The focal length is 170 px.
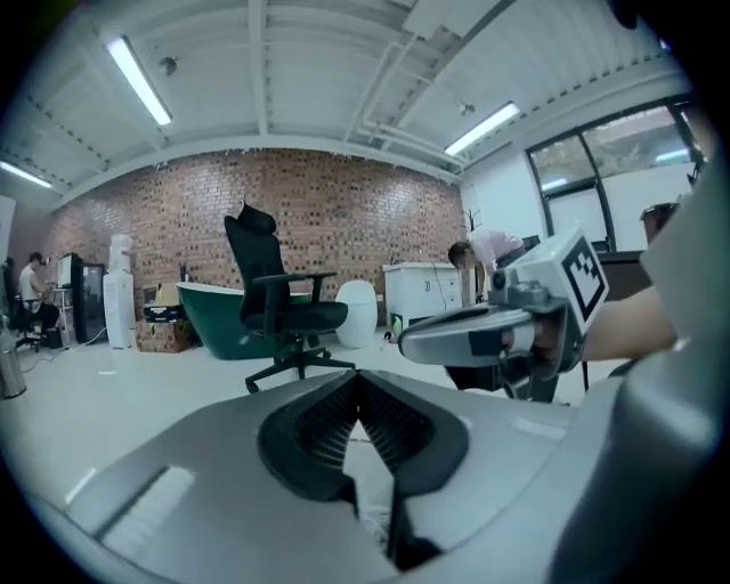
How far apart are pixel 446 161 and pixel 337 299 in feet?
10.89

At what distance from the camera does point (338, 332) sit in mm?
1573

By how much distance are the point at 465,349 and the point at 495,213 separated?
3396 mm

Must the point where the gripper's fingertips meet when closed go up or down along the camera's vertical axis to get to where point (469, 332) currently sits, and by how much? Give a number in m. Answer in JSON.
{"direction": "up", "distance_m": 0.024}

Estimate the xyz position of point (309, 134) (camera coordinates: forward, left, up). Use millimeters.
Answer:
(1960, 719, 2306)

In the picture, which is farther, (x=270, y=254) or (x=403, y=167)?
(x=403, y=167)

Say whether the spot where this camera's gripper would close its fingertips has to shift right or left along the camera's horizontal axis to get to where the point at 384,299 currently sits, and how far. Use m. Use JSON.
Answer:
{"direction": "right", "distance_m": 0.349}

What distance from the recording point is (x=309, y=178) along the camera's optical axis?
1954 millimetres

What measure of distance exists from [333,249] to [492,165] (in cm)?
308.4

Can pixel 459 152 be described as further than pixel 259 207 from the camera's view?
Yes

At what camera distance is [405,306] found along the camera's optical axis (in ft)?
6.26

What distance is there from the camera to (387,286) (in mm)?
2266

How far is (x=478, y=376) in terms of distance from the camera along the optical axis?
0.14 metres

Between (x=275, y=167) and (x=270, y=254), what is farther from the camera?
(x=275, y=167)

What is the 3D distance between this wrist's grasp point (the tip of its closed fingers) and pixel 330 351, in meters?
1.47

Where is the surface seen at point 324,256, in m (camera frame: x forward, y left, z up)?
(2.049, 0.416, 0.423)

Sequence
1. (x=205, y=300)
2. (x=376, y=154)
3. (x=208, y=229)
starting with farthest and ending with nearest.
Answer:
(x=376, y=154)
(x=208, y=229)
(x=205, y=300)

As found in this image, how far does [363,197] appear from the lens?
221.4cm

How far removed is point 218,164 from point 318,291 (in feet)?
7.32

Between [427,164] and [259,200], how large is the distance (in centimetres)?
272.1

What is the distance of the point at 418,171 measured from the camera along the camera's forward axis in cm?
256.6

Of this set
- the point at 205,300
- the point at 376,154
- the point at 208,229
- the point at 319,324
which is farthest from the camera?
the point at 376,154

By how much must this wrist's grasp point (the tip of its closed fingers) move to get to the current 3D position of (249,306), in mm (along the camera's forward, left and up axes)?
(672, 558, -24)

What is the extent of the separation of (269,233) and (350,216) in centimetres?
128.8

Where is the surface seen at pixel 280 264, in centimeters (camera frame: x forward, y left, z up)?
(117.8, 56.9, 19.4)

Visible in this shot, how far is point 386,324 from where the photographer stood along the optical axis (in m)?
2.35

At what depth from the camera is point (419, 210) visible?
8.370 feet
